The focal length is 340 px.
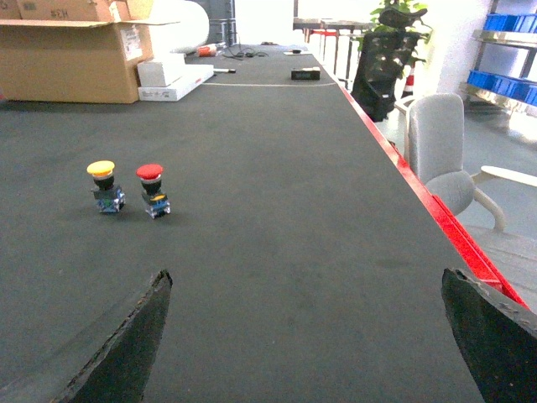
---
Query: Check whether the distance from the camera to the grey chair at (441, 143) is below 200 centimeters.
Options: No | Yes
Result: Yes
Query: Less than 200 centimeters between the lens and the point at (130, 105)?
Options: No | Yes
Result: Yes
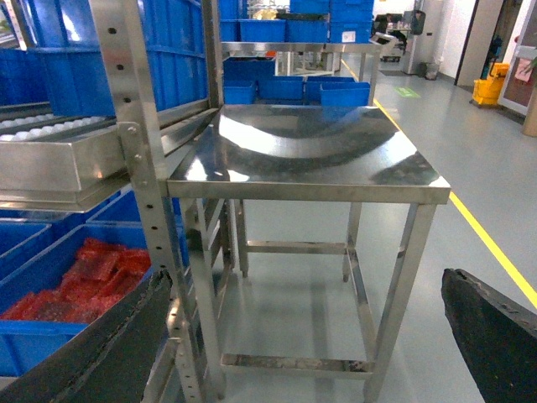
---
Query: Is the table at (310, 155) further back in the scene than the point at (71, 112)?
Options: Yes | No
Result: No
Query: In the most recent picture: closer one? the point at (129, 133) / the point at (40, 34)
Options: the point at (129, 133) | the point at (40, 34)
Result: the point at (129, 133)
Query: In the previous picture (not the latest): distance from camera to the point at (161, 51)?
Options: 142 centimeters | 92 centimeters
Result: 142 centimeters
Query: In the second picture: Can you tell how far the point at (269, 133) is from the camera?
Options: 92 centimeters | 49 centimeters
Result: 92 centimeters
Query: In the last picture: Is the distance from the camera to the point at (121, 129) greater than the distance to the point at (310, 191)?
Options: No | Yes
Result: No
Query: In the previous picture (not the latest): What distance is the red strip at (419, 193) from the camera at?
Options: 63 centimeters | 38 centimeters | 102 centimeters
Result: 63 centimeters
